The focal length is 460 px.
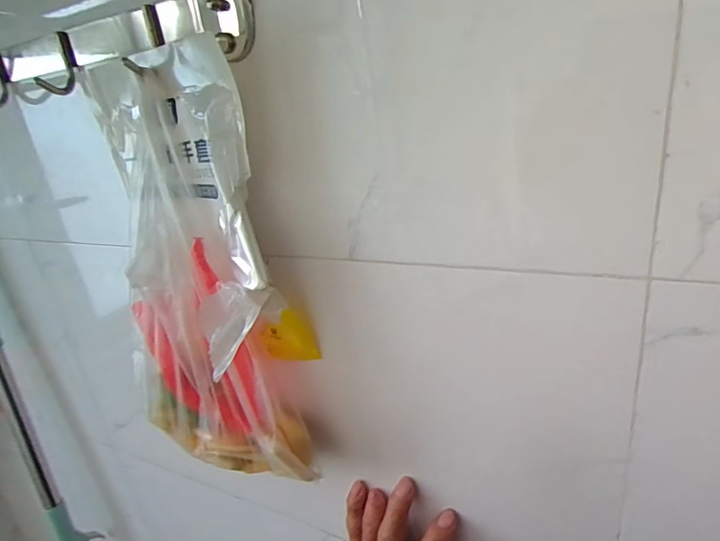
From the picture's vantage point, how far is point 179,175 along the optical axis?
13.42 inches

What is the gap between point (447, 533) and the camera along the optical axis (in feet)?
1.193

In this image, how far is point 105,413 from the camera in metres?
1.006

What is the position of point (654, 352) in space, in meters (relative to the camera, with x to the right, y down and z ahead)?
(0.162, 0.045, 0.253)

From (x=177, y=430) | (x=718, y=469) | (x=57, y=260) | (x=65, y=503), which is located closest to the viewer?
(x=718, y=469)

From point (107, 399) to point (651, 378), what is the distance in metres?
1.041

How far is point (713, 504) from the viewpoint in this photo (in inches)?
10.99

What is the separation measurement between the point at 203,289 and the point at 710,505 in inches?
14.27

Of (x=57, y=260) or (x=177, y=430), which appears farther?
(x=57, y=260)

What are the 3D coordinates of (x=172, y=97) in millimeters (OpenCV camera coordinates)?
(-133, -123, 326)

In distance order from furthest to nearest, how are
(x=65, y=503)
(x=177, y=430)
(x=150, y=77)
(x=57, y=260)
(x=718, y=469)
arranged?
1. (x=65, y=503)
2. (x=57, y=260)
3. (x=177, y=430)
4. (x=150, y=77)
5. (x=718, y=469)

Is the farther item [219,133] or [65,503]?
[65,503]

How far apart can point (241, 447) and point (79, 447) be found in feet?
1.464

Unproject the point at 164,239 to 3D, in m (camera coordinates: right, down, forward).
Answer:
(-0.150, -0.024, 0.351)

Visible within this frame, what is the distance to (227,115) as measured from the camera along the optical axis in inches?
11.65

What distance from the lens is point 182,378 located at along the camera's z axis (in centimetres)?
38.3

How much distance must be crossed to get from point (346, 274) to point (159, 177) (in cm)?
15.8

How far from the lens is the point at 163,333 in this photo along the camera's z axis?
1.219ft

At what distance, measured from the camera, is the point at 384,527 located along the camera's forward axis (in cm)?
37.6

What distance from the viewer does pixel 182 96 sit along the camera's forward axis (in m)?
0.319

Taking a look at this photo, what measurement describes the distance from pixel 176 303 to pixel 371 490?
232 mm

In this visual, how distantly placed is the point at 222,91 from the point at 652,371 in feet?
0.997

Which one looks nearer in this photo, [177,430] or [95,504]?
[177,430]
